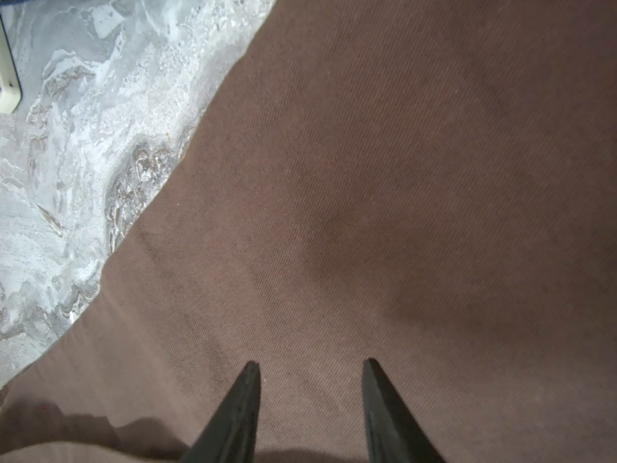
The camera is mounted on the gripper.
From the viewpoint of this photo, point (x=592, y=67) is 7.7 centimetres away.
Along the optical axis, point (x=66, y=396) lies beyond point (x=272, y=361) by 12.9 centimetres.
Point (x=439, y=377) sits 10.7 centimetres from the camera.
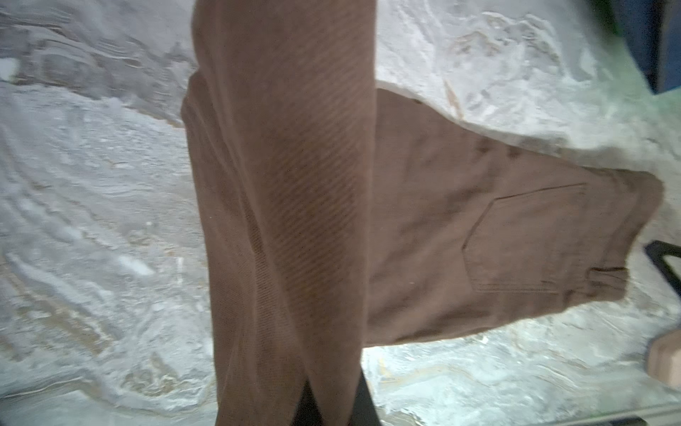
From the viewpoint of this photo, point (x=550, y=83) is 28.3 centimetres away.
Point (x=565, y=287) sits 31.9 centimetres from the camera.
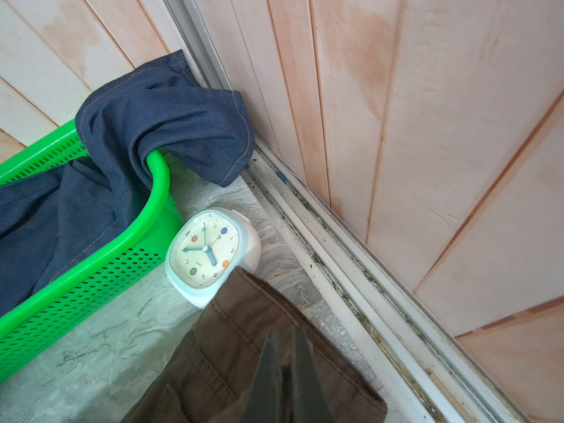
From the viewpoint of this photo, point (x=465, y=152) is 11.8 centimetres away.
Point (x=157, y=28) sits 33.4 centimetres from the camera.
